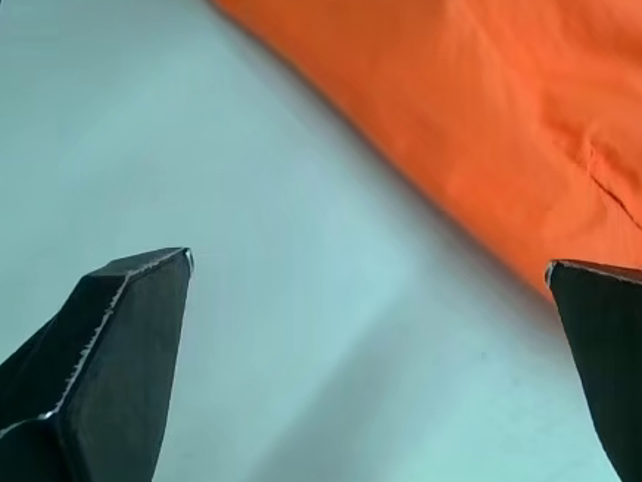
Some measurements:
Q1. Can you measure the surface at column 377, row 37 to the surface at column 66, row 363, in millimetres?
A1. 124 mm

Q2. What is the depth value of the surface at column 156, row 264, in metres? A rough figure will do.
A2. 0.09 m

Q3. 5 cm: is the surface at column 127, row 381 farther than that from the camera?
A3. Yes

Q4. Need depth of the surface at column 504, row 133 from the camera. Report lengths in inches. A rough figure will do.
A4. 6 in

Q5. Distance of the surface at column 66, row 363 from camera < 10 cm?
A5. Yes

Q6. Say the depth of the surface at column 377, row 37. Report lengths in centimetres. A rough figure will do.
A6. 16 cm

